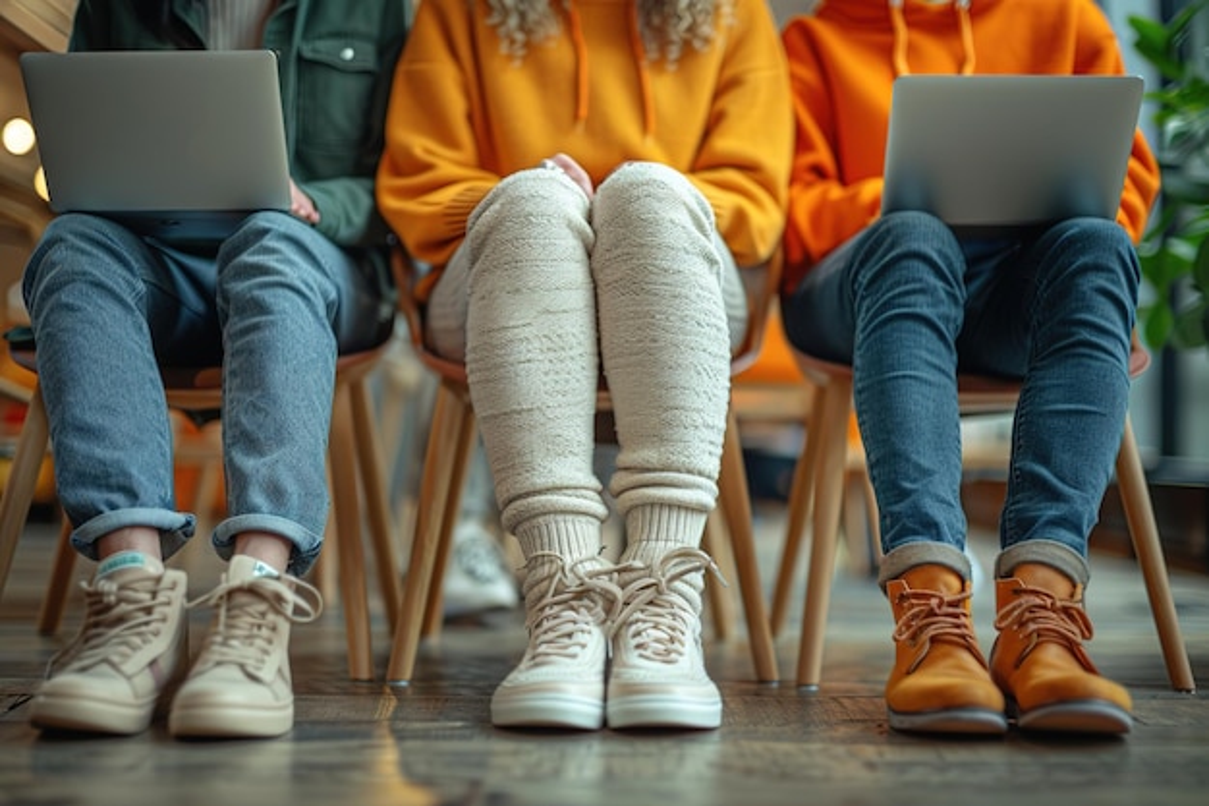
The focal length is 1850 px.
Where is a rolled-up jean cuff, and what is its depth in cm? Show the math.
Pixel: (136, 517)
Edges: (72, 532), (196, 524)
Span in pixels = sqrt((196 - 72)^2 + (532 - 524)^2) = 124 px
Physical span ≈ 12.6 cm
Depth = focal length * physical span / span in pixels = 1850 * 12.6 / 124 = 188.0 cm
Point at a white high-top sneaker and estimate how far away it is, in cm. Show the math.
Pixel: (246, 656)
Edges: (217, 735), (275, 571)
Span in pixels = sqrt((275 - 217)^2 + (735 - 571)^2) = 174 px
Physical span ≈ 17.0 cm
Depth = focal length * physical span / span in pixels = 1850 * 17.0 / 174 = 180.7 cm
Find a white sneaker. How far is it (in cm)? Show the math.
Pixel: (663, 650)
Edges: (659, 725), (669, 553)
Span in pixels = sqrt((669 - 659)^2 + (725 - 553)^2) = 172 px
Physical span ≈ 17.4 cm
Depth = focal length * physical span / span in pixels = 1850 * 17.4 / 172 = 187.2 cm
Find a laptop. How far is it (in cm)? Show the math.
Pixel: (161, 136)
Edges: (31, 115), (286, 157)
Span in pixels = sqrt((286 - 31)^2 + (157 - 115)^2) = 258 px
Physical span ≈ 28.3 cm
Depth = focal length * physical span / span in pixels = 1850 * 28.3 / 258 = 202.9 cm
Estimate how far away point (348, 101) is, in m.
2.412
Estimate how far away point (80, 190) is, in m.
2.060
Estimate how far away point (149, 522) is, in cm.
187.8
